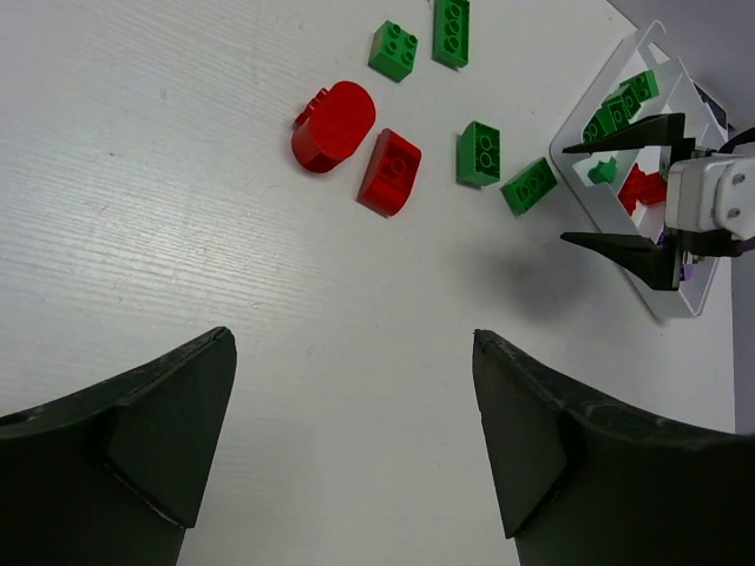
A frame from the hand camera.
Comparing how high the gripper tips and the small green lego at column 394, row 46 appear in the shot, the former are lower.
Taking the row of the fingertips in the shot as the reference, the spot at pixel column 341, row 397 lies below it.
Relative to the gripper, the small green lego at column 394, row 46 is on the right.
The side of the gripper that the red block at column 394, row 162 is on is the right.
